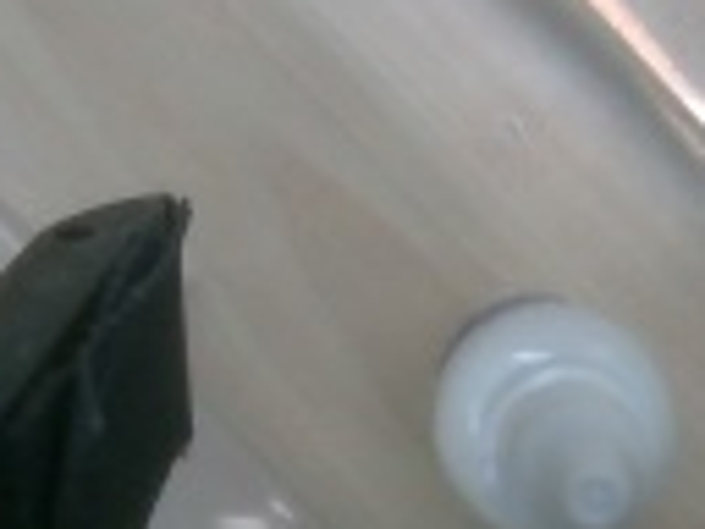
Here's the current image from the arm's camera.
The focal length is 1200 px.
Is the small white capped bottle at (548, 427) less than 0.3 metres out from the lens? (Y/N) Y
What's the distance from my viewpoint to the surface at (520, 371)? Around 0.202 metres
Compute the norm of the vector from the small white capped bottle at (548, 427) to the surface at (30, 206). Around 0.095 metres
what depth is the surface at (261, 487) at Around 0.208 metres
